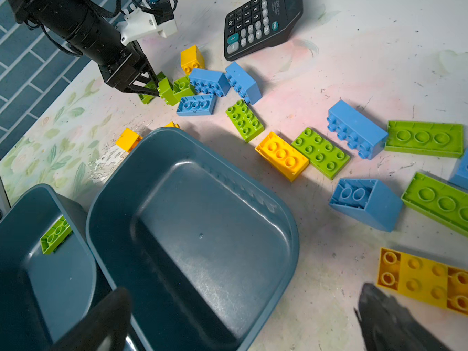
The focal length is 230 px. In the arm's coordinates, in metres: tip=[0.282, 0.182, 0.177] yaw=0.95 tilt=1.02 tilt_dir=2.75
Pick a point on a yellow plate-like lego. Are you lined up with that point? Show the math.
Yellow plate-like lego: at (426, 281)
Where the gripper would land if it went straight down: (294, 302)
Gap right in the image: about 0.110 m
Gap up in the image: about 0.012 m
Image right, in the arm's axes = (cos(yaw), sin(yaw)) = (cos(0.95), sin(0.95)) = (0.582, 0.813)
Image up, in the arm's axes = (-sin(yaw), cos(yaw)) = (-0.813, 0.582)
Move = gap right * image right + gap up * image up = 0.110 * (0.582, 0.813) + 0.012 * (-0.813, 0.582) = (0.054, 0.096) m
New position = tip + move = (0.282, 0.182) + (0.054, 0.096) = (0.336, 0.278) m
Distance to move = sqrt(0.054^2 + 0.096^2) = 0.110 m
Lined up (within 0.02 m)? 0.110 >= 0.02, so no
